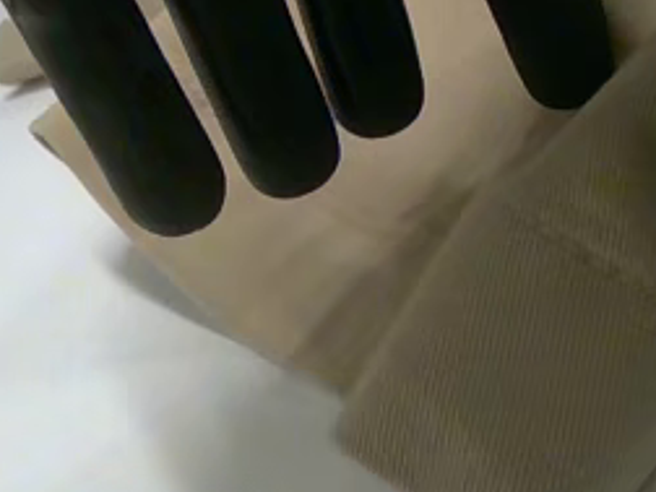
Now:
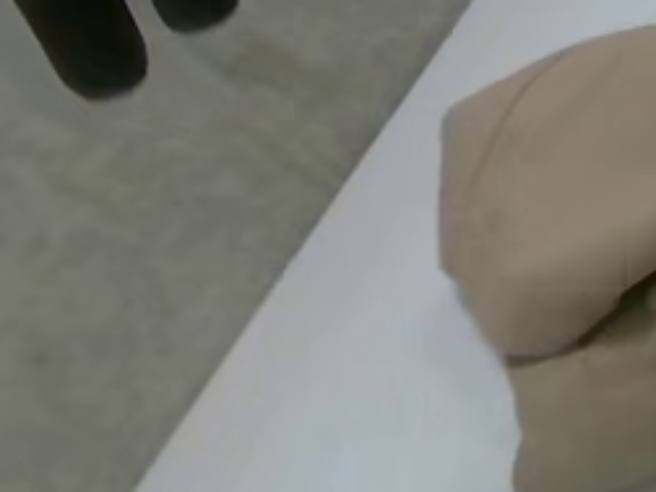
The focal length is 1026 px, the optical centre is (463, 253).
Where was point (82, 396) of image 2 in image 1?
out of view
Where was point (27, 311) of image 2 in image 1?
out of view
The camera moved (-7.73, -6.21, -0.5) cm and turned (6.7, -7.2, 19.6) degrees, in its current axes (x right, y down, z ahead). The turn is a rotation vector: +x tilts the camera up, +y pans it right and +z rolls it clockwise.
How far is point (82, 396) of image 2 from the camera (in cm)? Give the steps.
Same point in image 1: out of view, so can't triangulate
Depth by eye ≈ 65.5 cm
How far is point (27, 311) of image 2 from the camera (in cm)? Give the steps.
Same point in image 1: out of view, so can't triangulate
Depth by eye ≈ 63.8 cm
